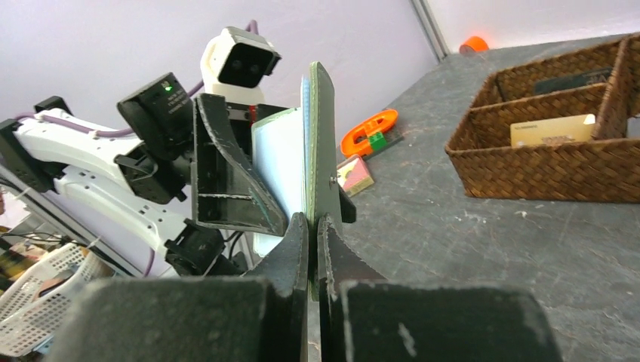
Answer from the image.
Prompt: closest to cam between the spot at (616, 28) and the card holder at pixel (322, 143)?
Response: card holder at pixel (322, 143)

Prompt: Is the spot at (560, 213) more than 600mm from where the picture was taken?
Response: no

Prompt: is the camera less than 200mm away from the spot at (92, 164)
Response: no

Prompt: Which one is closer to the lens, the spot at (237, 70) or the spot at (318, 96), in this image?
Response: spot at (318, 96)

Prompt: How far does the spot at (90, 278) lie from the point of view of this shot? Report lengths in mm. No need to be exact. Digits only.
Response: 743

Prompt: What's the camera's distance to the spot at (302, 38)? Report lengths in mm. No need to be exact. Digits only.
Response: 794

